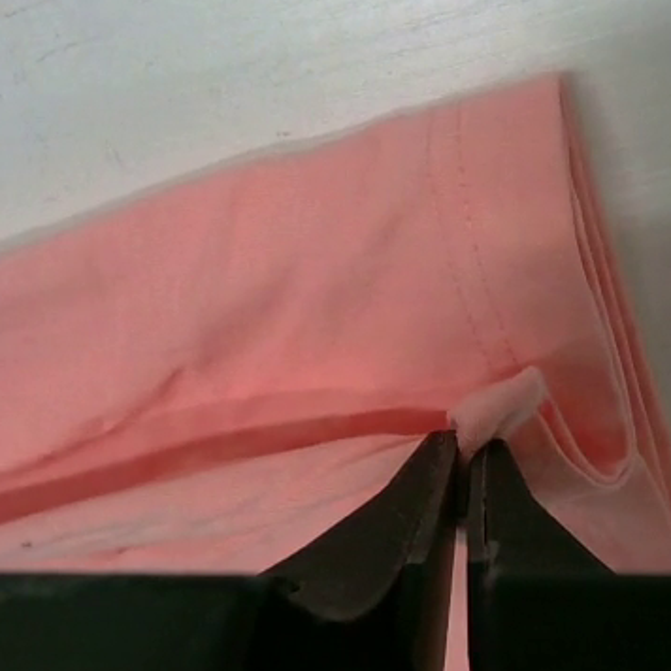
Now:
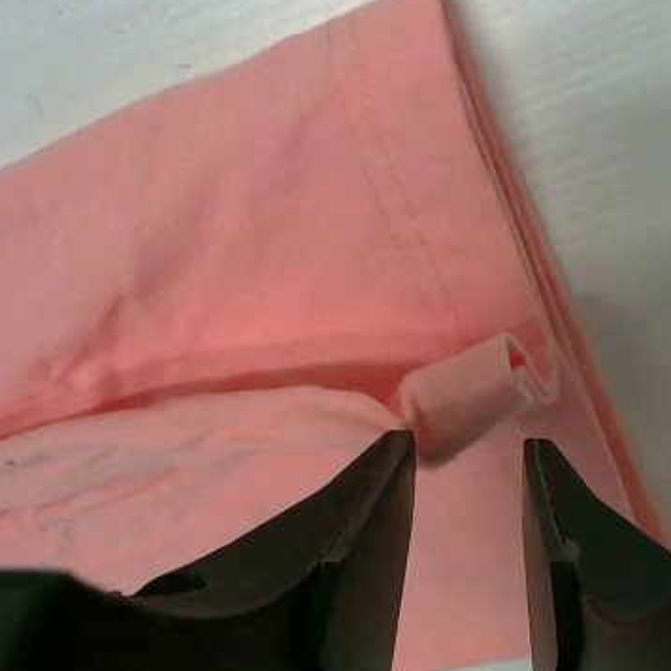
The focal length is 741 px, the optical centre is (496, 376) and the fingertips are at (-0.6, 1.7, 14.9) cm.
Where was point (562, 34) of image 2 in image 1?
out of view
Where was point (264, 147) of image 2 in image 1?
[353, 229]
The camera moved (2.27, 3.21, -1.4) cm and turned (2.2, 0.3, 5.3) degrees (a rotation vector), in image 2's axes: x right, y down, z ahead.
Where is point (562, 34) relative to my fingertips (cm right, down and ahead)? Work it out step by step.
In image 1: out of view, so can't triangulate
Depth by eye: about 16.3 cm
Right of the camera = (x - centre x) * depth / focal length = (562 - 496) * 16.3 / 741 = 1.5 cm
Down from the camera = (y - centre y) * depth / focal length = (34 - 376) * 16.3 / 741 = -7.5 cm
Offset = (right, down, depth) - fingertips = (1.5, -7.5, 16.3) - (-0.6, 1.7, 14.9) = (2.1, -9.2, 1.4) cm
Between the fingers? no
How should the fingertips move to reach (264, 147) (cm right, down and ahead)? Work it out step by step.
In image 1: (353, 229)
Lens distortion: small
Without the rotation = (353, 229) rotated by (-2.2, -0.3, -5.3) degrees = (338, 272)
Shift in y = 272 - 147 = 125 px
Pixels from centre = 272 - 376 = -104 px
Depth = (focal length * move down - pixels from centre * move ahead) / shift = (741 * 3.21 - (-104) * (-1.4)) / 125 = (2378.61 - 145.6) / 125 = 2233.01 / 125 = 17.9 cm
Right of the camera = (x - centre x) * depth / focal length = (264 - 496) * 17.9 / 741 = -5.6 cm
Down from the camera = (y - centre y) * depth / focal length = (147 - 376) * 17.9 / 741 = -5.5 cm
Offset = (right, down, depth) - fingertips = (-5.6, -5.5, 17.9) - (-0.6, 1.7, 14.9) = (-5.0, -7.2, 3.0) cm
Between the fingers? no
